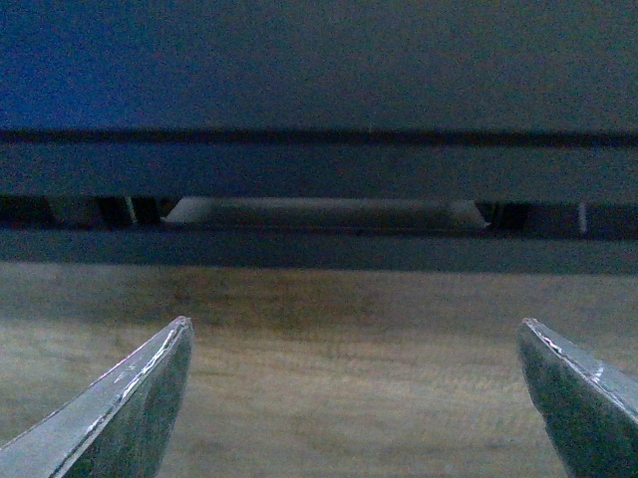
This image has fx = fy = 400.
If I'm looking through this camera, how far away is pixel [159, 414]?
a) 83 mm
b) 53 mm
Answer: a
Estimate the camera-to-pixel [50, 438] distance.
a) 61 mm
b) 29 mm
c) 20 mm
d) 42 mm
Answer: a
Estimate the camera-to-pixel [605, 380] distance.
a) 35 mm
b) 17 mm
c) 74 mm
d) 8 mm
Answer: c
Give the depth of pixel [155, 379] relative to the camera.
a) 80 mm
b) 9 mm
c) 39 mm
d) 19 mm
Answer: a
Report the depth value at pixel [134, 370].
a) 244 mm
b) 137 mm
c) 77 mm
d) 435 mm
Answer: c
